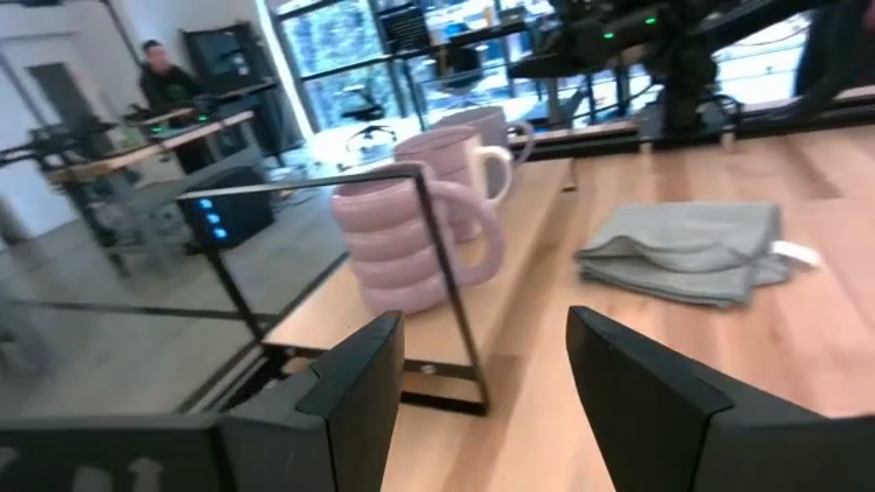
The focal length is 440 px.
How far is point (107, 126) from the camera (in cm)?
292.8
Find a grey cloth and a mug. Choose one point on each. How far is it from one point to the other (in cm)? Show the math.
Grey cloth: pixel (681, 252), depth: about 39.0 cm
Mug: pixel (447, 148), depth: about 40.2 cm
Gap in the image plane: about 22.7 cm
Depth gap = 40.2 - 39.0 = 1.2 cm
Straight-line distance = sqrt(gap in the image plane^2 + depth gap^2) = sqrt(22.7^2 + 1.2^2) = 22.7 cm
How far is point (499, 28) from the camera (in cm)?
385.6
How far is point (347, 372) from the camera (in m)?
0.072
